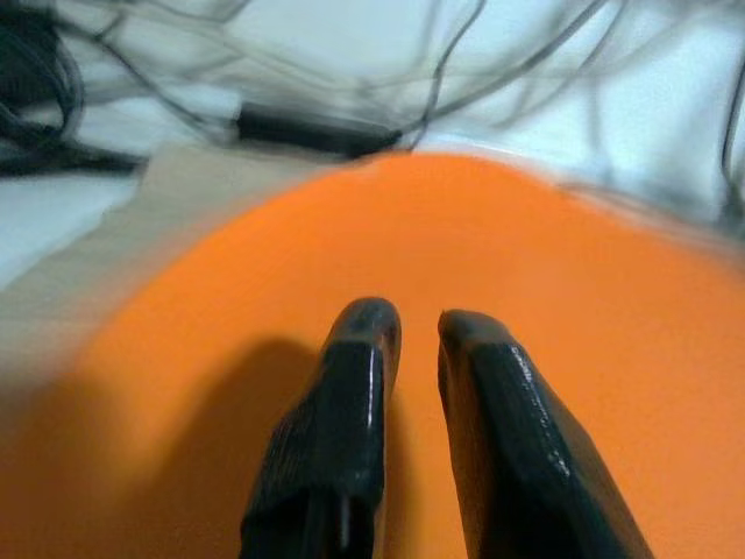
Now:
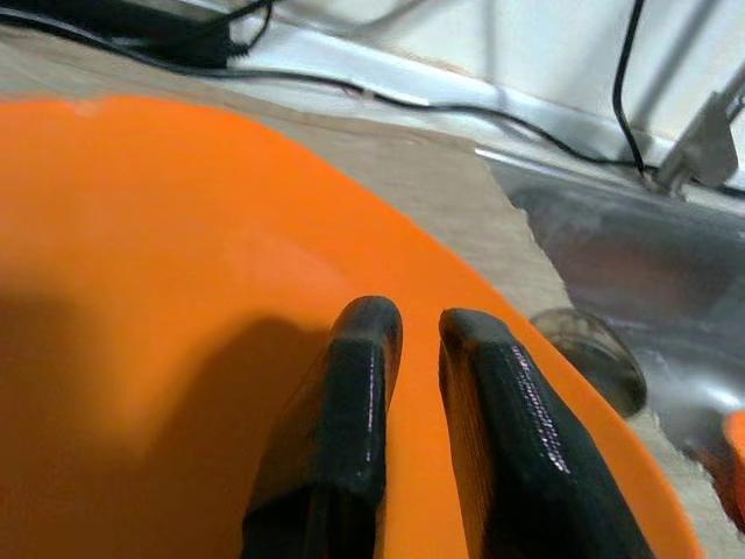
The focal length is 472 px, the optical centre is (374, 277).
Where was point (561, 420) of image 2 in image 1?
on the gripper
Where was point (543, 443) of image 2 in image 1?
on the gripper
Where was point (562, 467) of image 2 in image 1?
on the gripper
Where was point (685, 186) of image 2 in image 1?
out of view
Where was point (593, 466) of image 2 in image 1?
on the gripper
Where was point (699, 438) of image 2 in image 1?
out of view
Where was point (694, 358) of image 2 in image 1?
out of view
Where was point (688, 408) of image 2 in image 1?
out of view
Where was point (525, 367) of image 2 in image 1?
on the gripper
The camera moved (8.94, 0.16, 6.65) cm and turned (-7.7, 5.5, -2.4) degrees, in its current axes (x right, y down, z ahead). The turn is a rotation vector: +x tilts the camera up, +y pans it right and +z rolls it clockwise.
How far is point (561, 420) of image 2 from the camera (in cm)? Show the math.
Same point in image 1: it moves with the camera, so can't triangulate
Depth by eye ≈ 6.4 cm
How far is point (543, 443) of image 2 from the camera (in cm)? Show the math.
Same point in image 1: it moves with the camera, so can't triangulate
Depth by eye ≈ 6.0 cm
